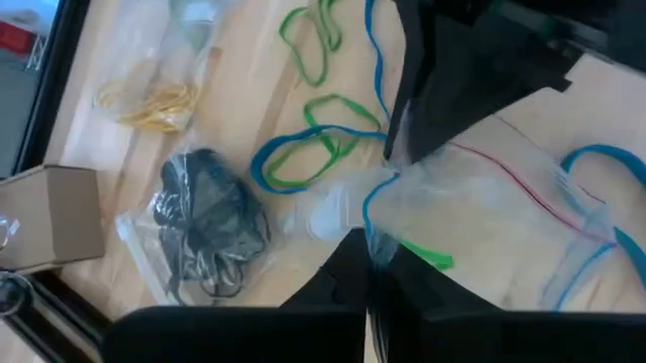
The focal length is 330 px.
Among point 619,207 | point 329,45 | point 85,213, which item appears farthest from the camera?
point 85,213

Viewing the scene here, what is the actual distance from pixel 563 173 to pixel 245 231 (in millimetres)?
229

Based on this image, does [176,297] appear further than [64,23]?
No

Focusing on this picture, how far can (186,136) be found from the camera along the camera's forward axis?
1.105 feet

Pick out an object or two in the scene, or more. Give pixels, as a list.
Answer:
- clear zip bag (485, 206)
- green rubber band (426, 258)

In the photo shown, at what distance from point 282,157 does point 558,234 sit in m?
0.218

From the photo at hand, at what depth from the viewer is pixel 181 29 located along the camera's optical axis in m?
0.346

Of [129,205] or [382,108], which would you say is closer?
[382,108]

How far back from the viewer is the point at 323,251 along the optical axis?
276mm

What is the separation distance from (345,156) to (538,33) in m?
0.176

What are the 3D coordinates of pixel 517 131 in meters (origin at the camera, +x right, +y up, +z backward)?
(0.134, 0.037, -0.228)

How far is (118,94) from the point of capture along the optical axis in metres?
0.378

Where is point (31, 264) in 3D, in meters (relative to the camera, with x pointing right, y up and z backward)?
(-0.310, -0.085, -0.340)

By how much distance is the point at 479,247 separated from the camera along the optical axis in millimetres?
233

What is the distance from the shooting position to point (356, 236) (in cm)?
9.4

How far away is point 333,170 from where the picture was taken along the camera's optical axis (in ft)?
0.905

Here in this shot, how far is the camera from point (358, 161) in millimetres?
268

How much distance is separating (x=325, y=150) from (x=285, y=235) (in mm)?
83
